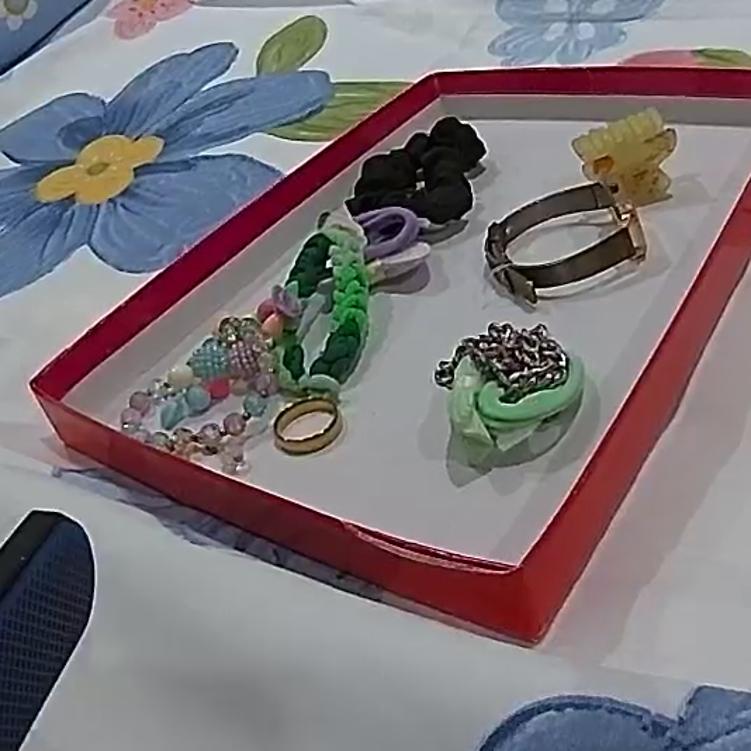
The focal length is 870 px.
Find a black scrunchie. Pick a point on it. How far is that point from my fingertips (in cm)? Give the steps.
Where the fingertips would meet: pixel (450, 506), depth ≈ 12.9 cm
Black scrunchie: pixel (422, 176), depth ≈ 40.1 cm
Ahead = object depth - fingertip depth = 40.1 - 12.9 = 27.2 cm
Right of the fingertips ≈ -1.1 cm
Down from the fingertips ≈ -7.9 cm
Straight-line distance = √(ahead² + right² + down²) = √(27.2² + (-1.1)² + (-7.9)²) = 28.3 cm
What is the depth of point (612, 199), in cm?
34.2
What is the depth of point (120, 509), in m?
0.22
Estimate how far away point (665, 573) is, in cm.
20.0
